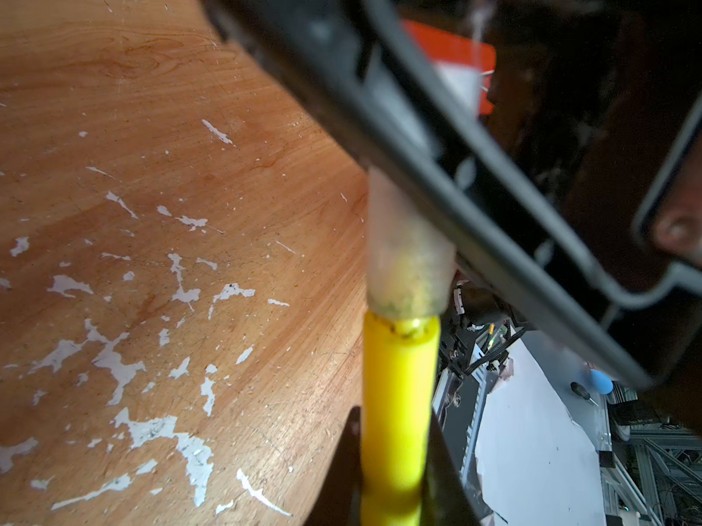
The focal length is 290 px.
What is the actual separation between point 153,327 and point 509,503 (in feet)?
1.399

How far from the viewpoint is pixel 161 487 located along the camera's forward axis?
191mm

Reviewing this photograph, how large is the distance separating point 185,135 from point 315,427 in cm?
25.4

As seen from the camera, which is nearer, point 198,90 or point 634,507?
point 198,90

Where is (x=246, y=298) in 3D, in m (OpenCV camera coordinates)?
(-0.082, 0.027, 0.253)

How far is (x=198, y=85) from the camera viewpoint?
290mm

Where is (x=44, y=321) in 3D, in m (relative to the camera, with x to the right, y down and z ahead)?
(-0.168, 0.030, 0.186)

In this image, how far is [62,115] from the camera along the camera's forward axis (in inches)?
8.73

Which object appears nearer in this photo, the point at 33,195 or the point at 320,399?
the point at 33,195

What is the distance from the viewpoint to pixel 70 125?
22.2 cm

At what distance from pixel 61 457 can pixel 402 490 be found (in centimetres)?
19.9

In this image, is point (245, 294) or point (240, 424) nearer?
point (240, 424)

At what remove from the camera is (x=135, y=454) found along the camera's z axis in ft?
0.620

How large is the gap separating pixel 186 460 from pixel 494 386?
377mm

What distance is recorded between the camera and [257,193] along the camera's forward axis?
0.290 metres

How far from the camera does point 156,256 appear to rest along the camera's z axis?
0.226m

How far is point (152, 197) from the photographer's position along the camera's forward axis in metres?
0.236

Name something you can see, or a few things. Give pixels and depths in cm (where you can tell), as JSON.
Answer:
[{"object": "table", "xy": [93, 136], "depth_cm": 22.8}, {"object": "yellow pen", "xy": [395, 410], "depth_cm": 5.8}, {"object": "clear pen cap", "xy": [405, 254]}]
